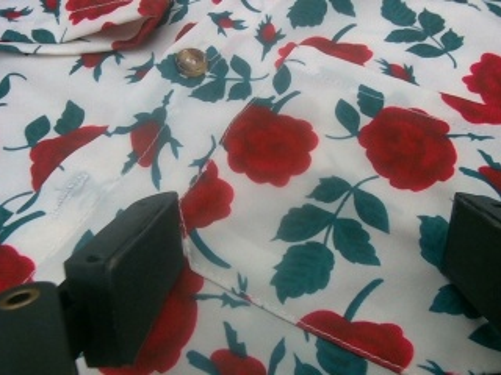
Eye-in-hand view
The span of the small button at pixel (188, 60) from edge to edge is 1.2 centimetres.
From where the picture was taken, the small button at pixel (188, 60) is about 13.7 centimetres away.
